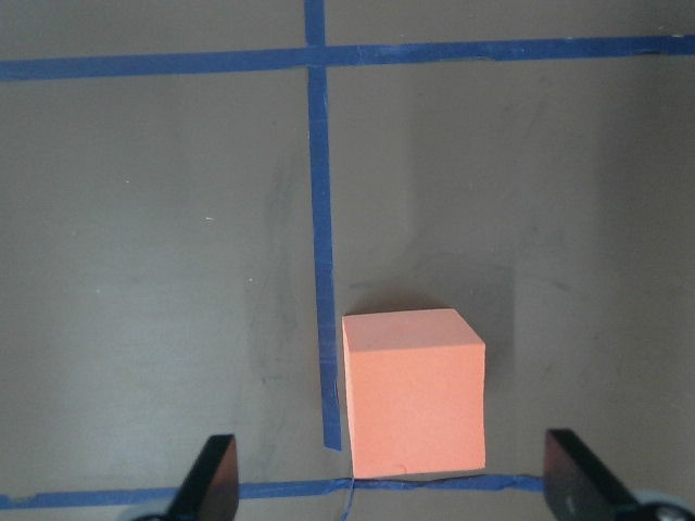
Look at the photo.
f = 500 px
Out of the blue tape grid at (483, 483) and the orange block at (414, 363), the TCP is closer to the orange block.
